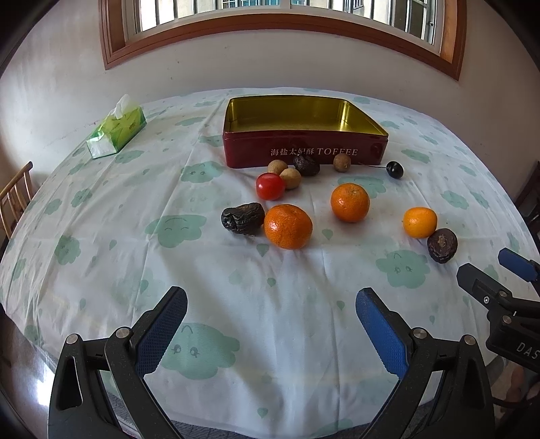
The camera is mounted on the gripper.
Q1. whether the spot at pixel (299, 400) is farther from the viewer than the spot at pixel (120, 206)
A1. nope

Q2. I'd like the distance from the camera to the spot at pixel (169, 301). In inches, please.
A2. 3.5 inches

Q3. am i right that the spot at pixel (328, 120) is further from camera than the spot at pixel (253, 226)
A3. yep

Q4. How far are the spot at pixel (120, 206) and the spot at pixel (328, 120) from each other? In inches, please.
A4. 15.9 inches

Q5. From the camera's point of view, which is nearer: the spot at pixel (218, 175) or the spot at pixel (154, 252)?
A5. the spot at pixel (154, 252)

